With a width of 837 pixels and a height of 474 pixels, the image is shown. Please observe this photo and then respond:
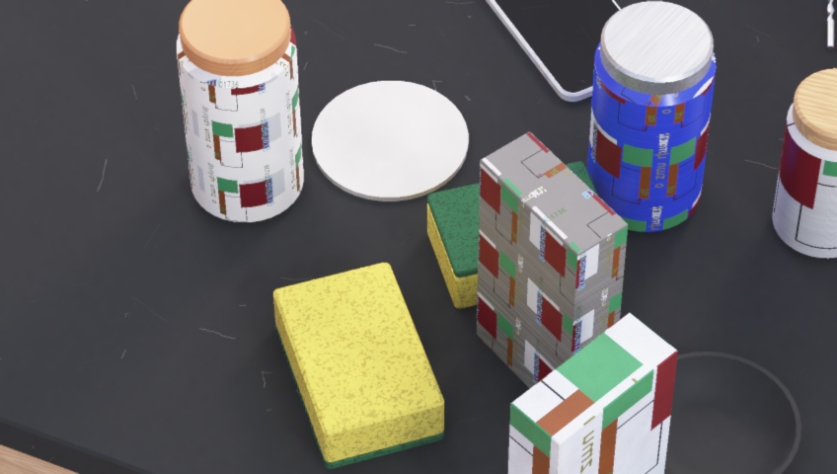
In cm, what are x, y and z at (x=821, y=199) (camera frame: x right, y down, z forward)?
(24.8, -2.3, 164.2)

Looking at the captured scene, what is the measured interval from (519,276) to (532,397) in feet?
0.493

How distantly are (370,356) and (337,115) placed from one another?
0.230m

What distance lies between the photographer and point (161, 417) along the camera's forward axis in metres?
1.615

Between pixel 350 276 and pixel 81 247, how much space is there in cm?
18.5

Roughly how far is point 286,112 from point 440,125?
14.7 cm

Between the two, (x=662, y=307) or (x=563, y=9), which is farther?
(x=563, y=9)

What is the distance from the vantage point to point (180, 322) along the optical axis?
166.1 centimetres

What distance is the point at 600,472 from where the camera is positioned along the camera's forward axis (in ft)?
4.806

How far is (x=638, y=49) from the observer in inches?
63.39

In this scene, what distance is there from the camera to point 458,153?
1744mm

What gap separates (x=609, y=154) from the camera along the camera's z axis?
1.658 m

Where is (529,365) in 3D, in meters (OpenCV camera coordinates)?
(0.067, 0.077, 1.609)

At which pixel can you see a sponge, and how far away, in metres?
(358, 365), 1.591 metres

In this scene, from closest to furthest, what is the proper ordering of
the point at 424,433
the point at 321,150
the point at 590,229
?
the point at 590,229, the point at 424,433, the point at 321,150

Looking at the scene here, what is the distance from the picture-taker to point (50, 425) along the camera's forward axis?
1611 mm

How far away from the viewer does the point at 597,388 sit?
4.680ft

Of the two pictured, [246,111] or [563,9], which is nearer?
[246,111]
